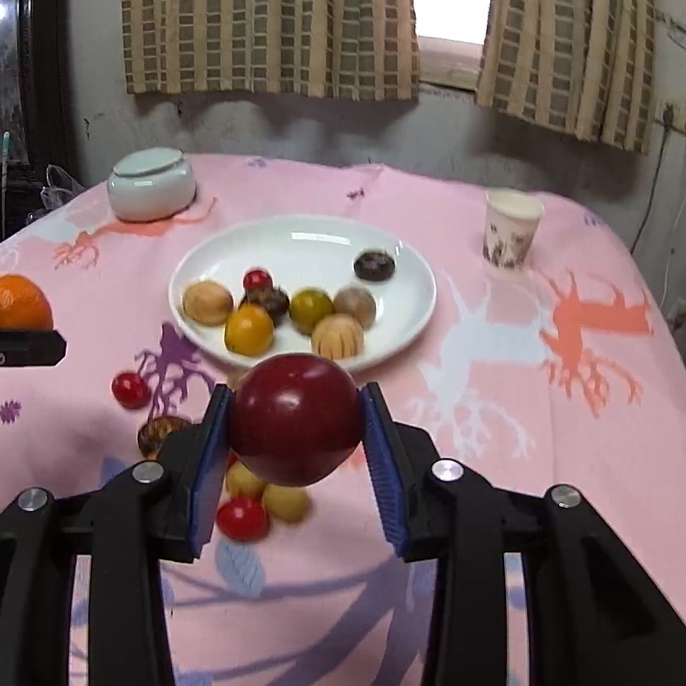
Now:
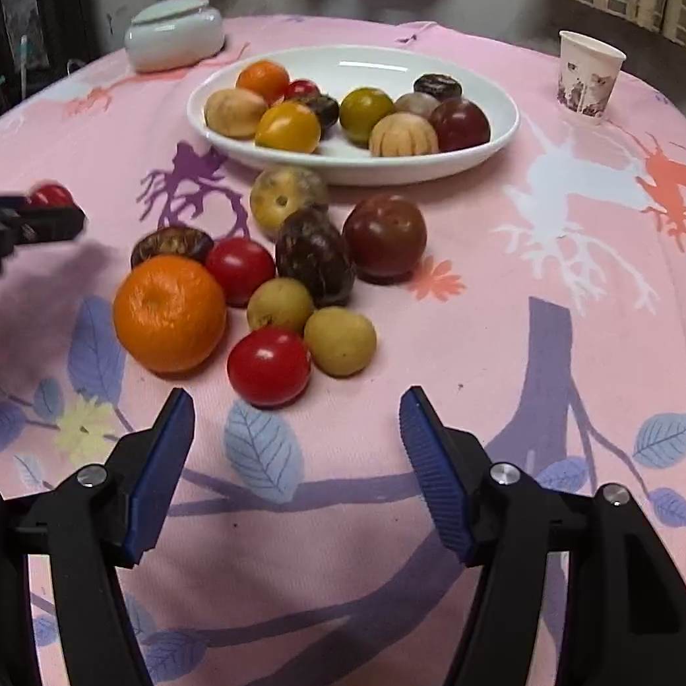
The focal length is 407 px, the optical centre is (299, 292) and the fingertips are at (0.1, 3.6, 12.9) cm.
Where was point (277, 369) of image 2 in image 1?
[246, 521]
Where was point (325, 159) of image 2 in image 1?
[277, 353]
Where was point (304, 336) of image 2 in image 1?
[262, 501]
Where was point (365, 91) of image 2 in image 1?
[309, 292]
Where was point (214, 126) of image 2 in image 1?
[190, 314]
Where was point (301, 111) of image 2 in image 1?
[258, 315]
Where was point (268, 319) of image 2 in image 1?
[239, 490]
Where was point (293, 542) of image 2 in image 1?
[261, 620]
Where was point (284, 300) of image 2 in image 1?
[249, 478]
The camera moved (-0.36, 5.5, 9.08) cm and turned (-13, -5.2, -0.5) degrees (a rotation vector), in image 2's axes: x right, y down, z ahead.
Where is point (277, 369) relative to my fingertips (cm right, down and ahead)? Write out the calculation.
Match in image 1: (246, 521)
Lens distortion: too large to triangulate
Estimated depth ~ 14.0 cm
Right of the camera = (x - centre x) * depth / focal length = (277 - 299) * 14.0 / 407 = -0.8 cm
Down from the camera = (y - centre y) * depth / focal length = (369 - 292) * 14.0 / 407 = 2.6 cm
Offset = (right, down, depth) - fingertips = (-0.8, 2.6, 14.0) - (0.1, 3.6, 12.9) = (-0.9, -1.0, 1.1) cm
Is that point where the fingertips would close? maybe
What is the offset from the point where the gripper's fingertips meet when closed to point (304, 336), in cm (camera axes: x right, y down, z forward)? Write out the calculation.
Match in image 1: (262, 501)
Lens distortion: too large to triangulate
Estimated depth ~ 15.7 cm
Right of the camera = (x - centre x) * depth / focal length = (304 - 299) * 15.7 / 407 = 0.2 cm
Down from the camera = (y - centre y) * depth / focal length = (336 - 292) * 15.7 / 407 = 1.7 cm
Offset = (right, down, depth) - fingertips = (0.2, 1.7, 15.7) - (0.1, 3.6, 12.9) = (0.1, -1.9, 2.8) cm
Is that point where the fingertips would close? no
